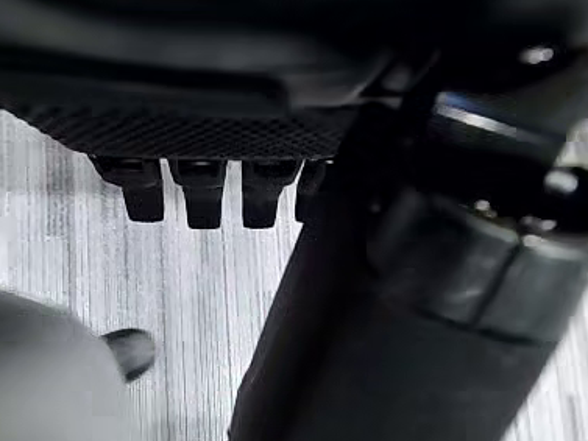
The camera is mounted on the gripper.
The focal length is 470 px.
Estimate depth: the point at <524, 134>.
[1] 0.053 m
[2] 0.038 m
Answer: 1
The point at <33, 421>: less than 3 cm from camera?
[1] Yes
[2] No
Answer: 2
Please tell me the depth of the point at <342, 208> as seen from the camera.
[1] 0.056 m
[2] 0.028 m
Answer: 1
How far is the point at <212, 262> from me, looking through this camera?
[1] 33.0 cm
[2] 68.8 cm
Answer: 2
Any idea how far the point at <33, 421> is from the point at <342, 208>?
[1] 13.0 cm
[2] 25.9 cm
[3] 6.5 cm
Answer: 3
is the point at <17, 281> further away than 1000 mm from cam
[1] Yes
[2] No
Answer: 2
